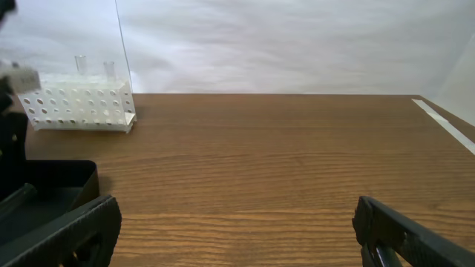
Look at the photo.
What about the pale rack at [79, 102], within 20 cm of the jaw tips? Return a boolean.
False
